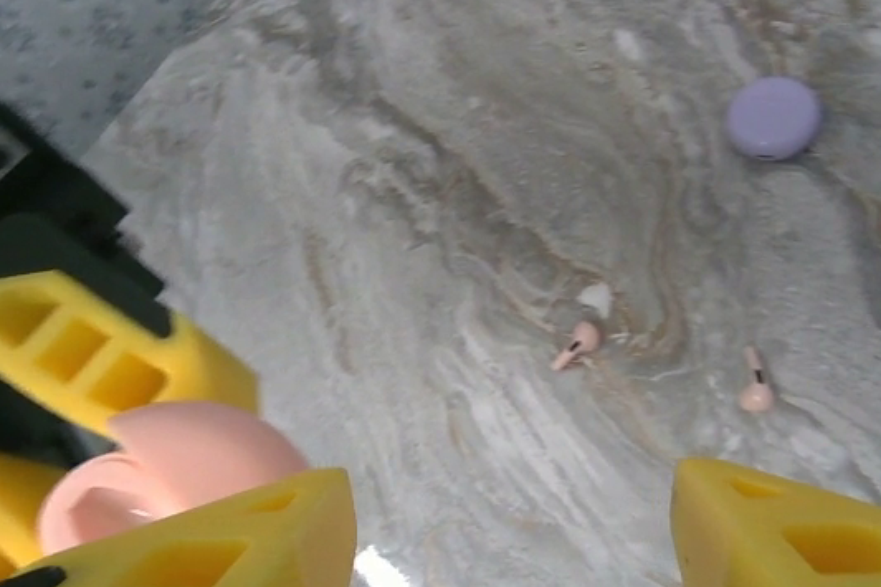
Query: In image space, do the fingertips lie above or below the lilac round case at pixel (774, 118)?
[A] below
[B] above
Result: [A] below
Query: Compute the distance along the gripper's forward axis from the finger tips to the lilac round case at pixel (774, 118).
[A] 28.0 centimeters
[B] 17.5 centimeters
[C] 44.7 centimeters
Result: [A] 28.0 centimeters
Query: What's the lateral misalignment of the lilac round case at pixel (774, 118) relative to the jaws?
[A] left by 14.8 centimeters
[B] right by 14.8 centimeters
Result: [B] right by 14.8 centimeters
